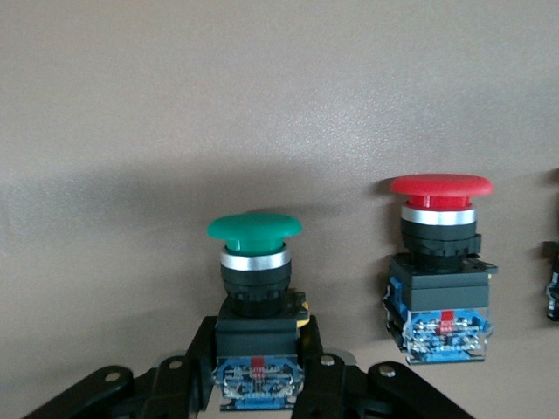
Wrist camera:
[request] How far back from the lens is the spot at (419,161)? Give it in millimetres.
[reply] 156 mm.
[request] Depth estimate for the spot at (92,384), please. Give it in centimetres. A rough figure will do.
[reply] 10 cm.
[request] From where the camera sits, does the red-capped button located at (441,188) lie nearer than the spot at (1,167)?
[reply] Yes.
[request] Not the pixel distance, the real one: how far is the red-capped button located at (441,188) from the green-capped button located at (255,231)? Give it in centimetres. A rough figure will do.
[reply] 7 cm.
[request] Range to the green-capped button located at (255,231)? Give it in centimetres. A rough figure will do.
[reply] 13 cm.
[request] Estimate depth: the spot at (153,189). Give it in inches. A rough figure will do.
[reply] 6 in.
